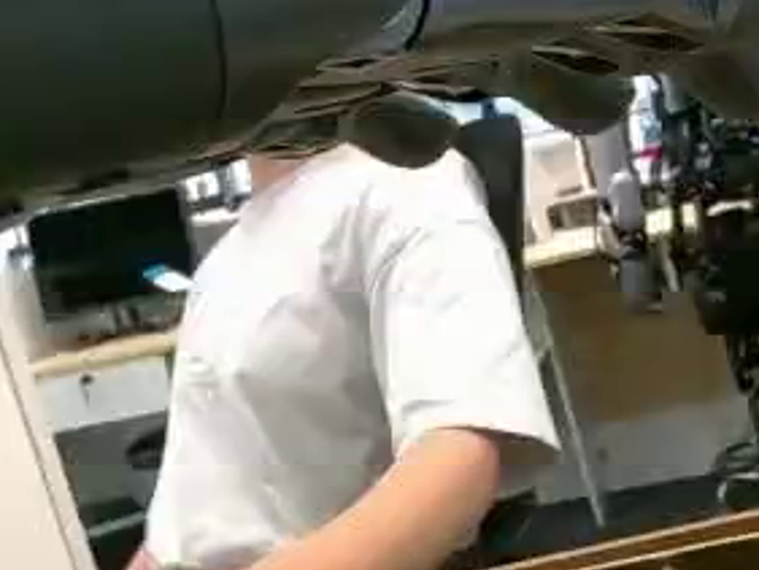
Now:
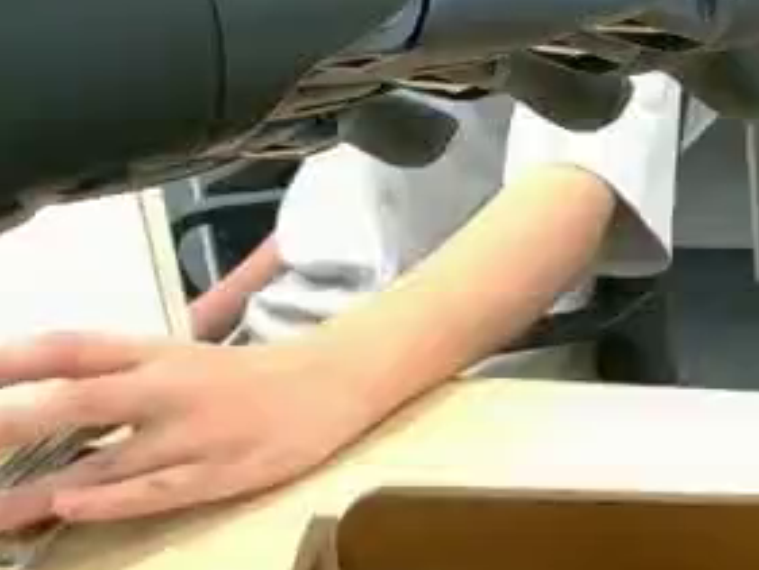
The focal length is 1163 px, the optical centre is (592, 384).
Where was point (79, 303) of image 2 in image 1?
out of view
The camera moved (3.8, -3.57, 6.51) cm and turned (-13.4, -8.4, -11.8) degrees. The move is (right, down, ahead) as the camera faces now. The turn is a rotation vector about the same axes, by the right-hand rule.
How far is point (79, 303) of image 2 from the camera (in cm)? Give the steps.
Same point in image 1: out of view, so can't triangulate
Depth by eye ≈ 50.6 cm
